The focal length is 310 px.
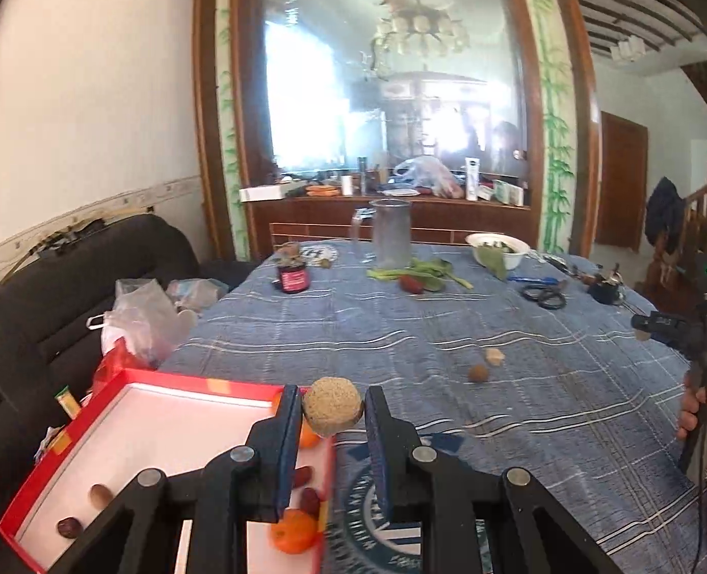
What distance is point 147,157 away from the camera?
4.048 ft

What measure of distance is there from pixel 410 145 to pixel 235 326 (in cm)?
110.1

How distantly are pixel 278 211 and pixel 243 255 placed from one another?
0.445 metres

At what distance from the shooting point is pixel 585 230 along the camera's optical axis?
38.70 inches

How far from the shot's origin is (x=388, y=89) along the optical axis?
1146 mm

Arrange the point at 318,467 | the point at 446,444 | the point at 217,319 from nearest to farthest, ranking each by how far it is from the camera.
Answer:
the point at 318,467 < the point at 446,444 < the point at 217,319

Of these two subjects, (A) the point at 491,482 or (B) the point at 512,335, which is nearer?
(A) the point at 491,482

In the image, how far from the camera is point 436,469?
2.69 inches

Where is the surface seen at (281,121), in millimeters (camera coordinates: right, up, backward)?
(-348, 840, -1403)

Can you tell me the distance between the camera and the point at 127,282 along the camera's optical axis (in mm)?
779

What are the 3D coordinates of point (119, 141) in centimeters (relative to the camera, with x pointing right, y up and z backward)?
(-106.5, 71.5, -104.9)

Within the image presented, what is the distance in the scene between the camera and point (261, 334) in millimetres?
436

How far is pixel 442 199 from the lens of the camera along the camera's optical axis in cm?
108.8

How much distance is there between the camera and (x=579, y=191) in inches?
39.82

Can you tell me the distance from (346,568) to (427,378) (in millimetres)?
221

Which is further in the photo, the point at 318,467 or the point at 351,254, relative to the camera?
the point at 351,254

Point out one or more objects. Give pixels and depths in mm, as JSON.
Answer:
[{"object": "red box", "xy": [153, 377], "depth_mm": 297}, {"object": "round tan fruit", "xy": [332, 413], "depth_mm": 111}, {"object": "open tablecloth", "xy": [515, 427], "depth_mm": 260}]

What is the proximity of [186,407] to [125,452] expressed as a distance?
0.289 feet
